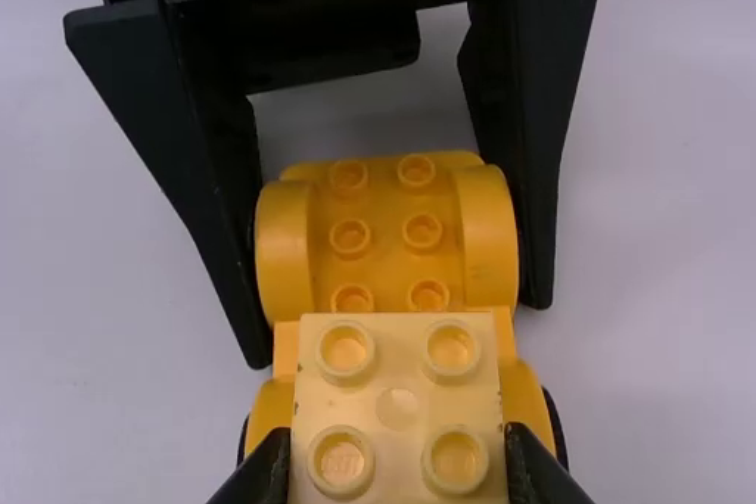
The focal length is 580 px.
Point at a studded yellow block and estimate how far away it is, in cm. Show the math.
Pixel: (391, 233)
Opposite edges: (255, 243), (514, 229)
Size in pixels = √((514 - 255)² + (243 - 229)²) = 259 px
Real size ≈ 5.4 cm
Depth = focal length · real size / size in pixels = 580 · 5.4 / 259 = 12.1 cm
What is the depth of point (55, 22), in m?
0.201
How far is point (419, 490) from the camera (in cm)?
8.2
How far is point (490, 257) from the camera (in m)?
0.120
